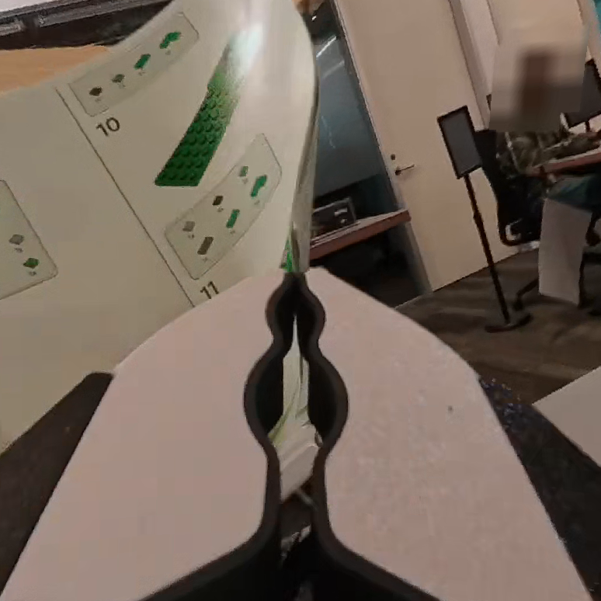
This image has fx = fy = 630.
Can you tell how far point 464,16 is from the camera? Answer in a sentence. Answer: Point 464,16 is at a depth of 453.7 centimeters.
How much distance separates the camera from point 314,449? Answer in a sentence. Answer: Point 314,449 has a depth from the camera of 26.6 centimeters.
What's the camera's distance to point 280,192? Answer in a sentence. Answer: Point 280,192 has a depth from the camera of 25.9 centimeters.
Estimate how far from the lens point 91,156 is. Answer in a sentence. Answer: From where the picture was taken, point 91,156 is about 25.1 centimeters away.
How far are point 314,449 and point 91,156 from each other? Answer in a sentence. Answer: From point 314,449 to point 91,156 it is 15.2 centimeters.
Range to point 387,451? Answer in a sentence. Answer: The distance between the lens and point 387,451 is 8.2 centimeters.
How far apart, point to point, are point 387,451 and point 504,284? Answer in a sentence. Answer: The distance of point 387,451 from point 504,284 is about 424.7 centimeters.
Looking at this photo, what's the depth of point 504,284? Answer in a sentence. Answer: Point 504,284 is at a depth of 411.7 centimeters.
